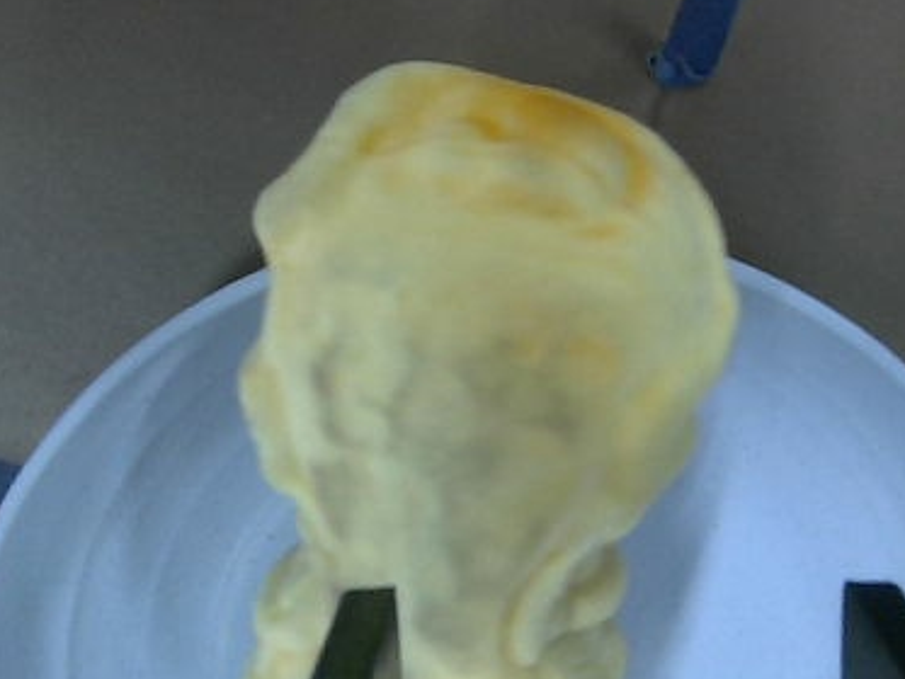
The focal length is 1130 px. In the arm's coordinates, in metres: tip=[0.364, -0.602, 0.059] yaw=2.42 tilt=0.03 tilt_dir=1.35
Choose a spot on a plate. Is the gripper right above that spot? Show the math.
Plate: at (137, 534)
Where the gripper would land: (607, 583)
Gap right in the picture ≈ -0.086 m
Gap up in the picture ≈ -0.005 m, ignoring height (the point only appears above the landing spot because of the viewpoint)
Picture right, in the arm's axes = (cos(yaw), sin(yaw)) = (cos(2.42), sin(2.42)) = (-0.751, 0.661)
Picture up, in the arm's axes = (-sin(yaw), cos(yaw)) = (-0.661, -0.751)
Move = gap right · picture right + gap up · picture up = -0.086 · (-0.751, 0.661) + (-0.005) · (-0.661, -0.751) = (0.068, -0.053) m
New position = tip + move = (0.364, -0.602) + (0.068, -0.053) = (0.432, -0.655) m
Length of the move = √(0.068² + (-0.053)²) = 0.086 m
Lined up (within 0.02 m)? 0.086 ≥ 0.02, so no
